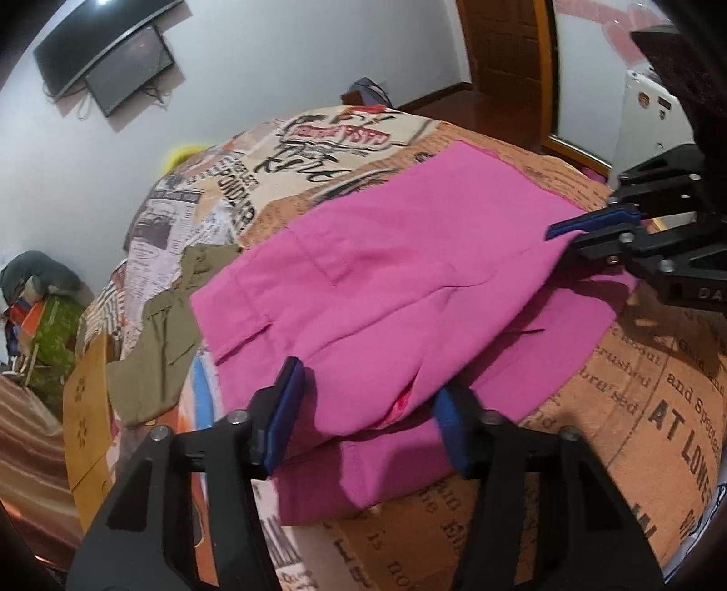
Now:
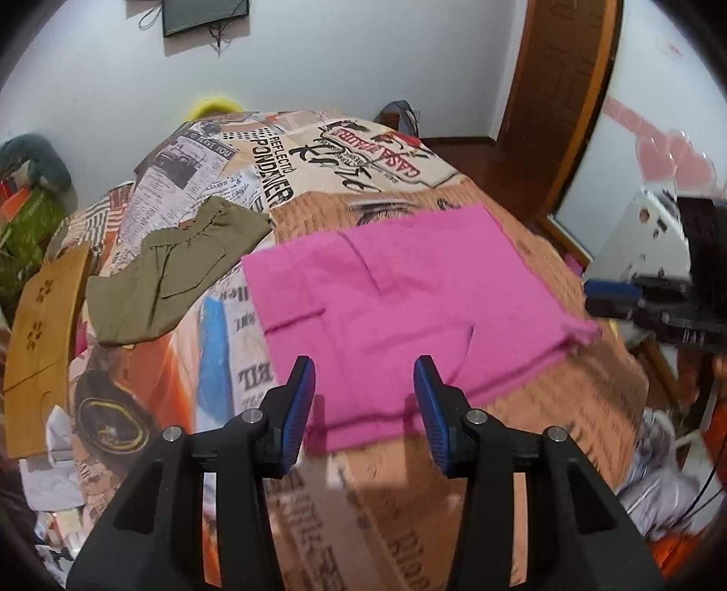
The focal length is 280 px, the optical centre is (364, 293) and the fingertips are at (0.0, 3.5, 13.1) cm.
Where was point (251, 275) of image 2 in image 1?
[198, 308]
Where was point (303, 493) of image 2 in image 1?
[302, 569]
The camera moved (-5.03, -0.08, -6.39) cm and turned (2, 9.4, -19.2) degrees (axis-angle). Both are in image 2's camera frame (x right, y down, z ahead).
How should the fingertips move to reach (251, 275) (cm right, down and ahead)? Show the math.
Same point in image 1: (198, 308)
Lens distortion: too large to triangulate
Estimated depth ≈ 23.1 cm
Right of the camera ≈ -9.9 cm
Down from the camera ≈ -1.5 cm
From the fingertips = (right, down, depth) − fingertips = (-9.9, -1.5, 23.1) − (0.0, 3.5, 13.1) = (-9.9, -5.0, 10.0) cm
Between the fingers? no
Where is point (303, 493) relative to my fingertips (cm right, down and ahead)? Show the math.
Same point in image 1: (302, 569)
Lens distortion: too large to triangulate
Estimated depth ≈ 13.5 cm
Right of the camera ≈ -3.7 cm
Down from the camera ≈ 12.1 cm
From the fingertips = (right, down, depth) − fingertips = (-3.7, 12.1, 13.5) − (0.0, 3.5, 13.1) = (-3.7, 8.6, 0.4) cm
Between the fingers? no
